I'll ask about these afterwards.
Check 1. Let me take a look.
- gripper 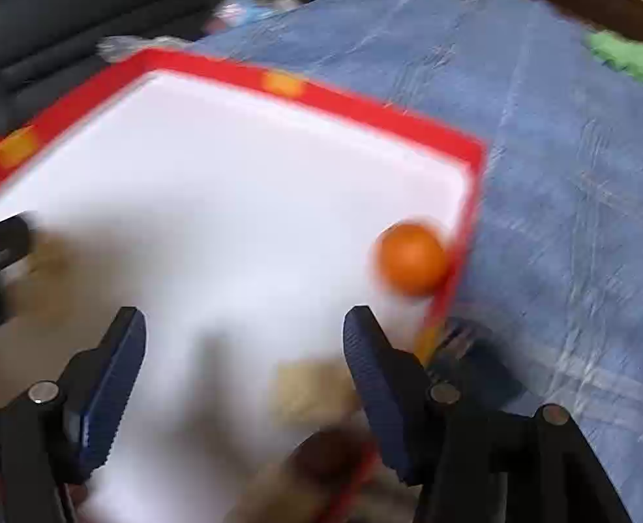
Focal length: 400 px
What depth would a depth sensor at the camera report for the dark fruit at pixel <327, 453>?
Its depth is about 11.9 centimeters.
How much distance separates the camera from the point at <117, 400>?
Roughly 8.1 centimeters.
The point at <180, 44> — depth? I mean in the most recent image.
Roughly 77.2 centimeters from the viewpoint.
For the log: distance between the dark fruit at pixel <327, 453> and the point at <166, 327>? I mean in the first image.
Around 8.6 centimeters.
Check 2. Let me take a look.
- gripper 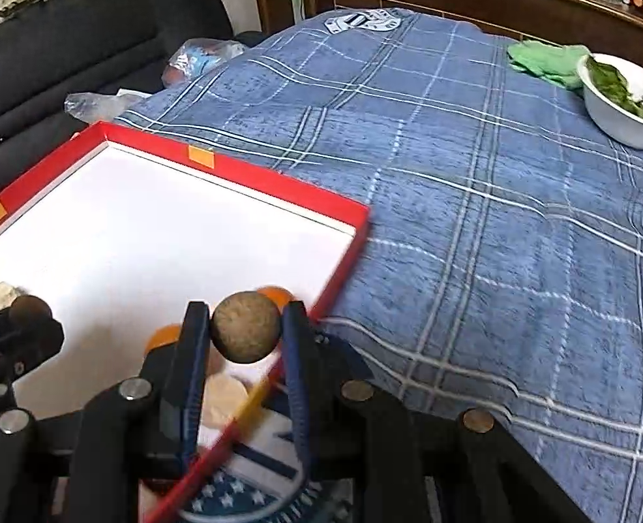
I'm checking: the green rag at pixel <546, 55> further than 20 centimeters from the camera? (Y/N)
Y
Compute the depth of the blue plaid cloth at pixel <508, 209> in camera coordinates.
About 27.1 centimeters.
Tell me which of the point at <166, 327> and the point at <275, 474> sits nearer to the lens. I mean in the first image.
Pretty sure it's the point at <275, 474>.
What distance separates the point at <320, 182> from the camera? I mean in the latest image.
Maybe 29.1 centimeters.
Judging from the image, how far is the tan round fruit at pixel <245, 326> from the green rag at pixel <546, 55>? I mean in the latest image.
55.9 centimeters or so.
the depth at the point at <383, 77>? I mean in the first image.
Looks like 28.9 centimeters.
